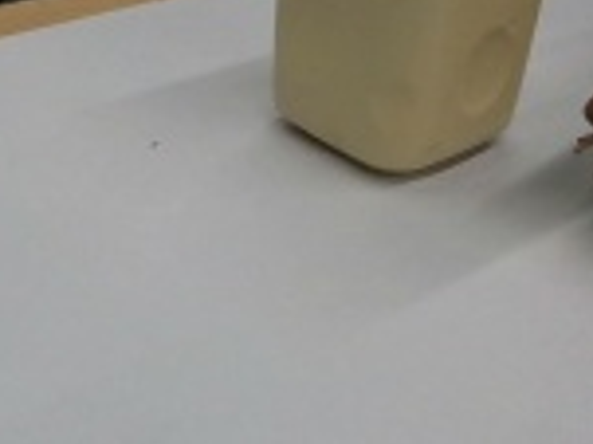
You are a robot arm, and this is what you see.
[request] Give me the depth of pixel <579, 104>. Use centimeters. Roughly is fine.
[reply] 41
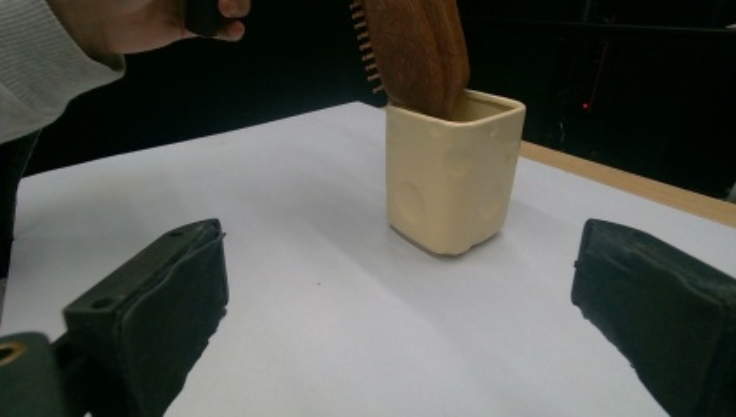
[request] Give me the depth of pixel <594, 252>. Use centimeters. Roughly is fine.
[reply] 8
